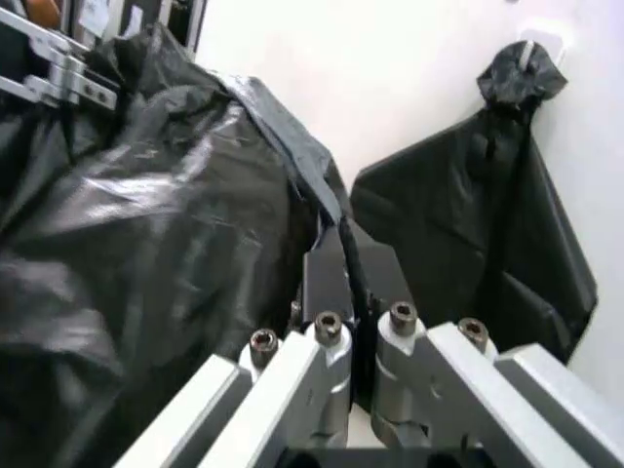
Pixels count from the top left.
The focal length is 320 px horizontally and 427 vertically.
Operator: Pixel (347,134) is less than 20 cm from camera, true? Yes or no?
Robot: No.
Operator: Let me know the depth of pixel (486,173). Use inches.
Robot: 15.0 in.
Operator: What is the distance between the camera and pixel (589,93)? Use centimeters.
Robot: 33.7 cm.
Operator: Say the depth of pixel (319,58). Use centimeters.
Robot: 58.2 cm.
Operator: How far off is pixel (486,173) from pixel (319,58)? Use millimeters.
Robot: 337 mm.
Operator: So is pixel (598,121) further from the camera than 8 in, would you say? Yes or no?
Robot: Yes.
